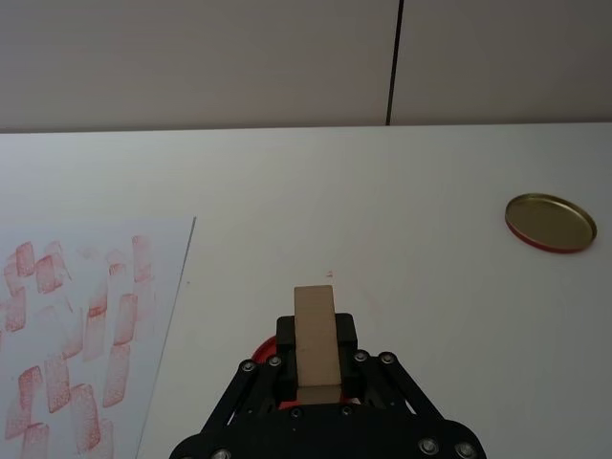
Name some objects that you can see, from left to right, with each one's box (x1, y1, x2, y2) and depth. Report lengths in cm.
white paper sheet: [0, 218, 193, 459]; 26.7 cm
red round ink pad: [251, 337, 351, 409]; 23.4 cm
gold metal jar lid: [505, 193, 597, 253]; 30.2 cm

